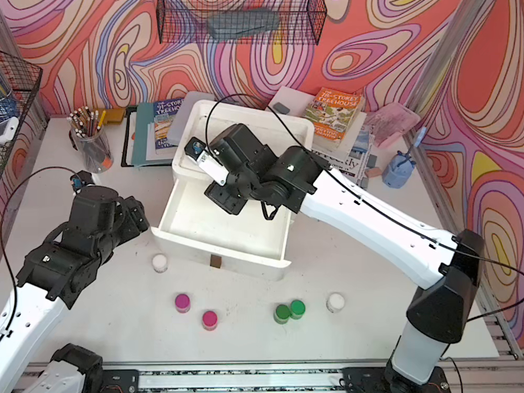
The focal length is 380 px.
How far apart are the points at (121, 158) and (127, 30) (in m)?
0.358
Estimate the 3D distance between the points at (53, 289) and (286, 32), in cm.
85.8
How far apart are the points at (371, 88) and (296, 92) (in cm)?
24.6
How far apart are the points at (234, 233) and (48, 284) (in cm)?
39.8
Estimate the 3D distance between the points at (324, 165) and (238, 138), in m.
0.127
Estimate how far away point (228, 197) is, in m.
0.678
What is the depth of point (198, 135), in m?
0.858
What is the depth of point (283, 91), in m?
1.178
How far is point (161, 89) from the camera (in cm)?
119.2
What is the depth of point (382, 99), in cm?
124.2
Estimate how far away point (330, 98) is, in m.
1.104
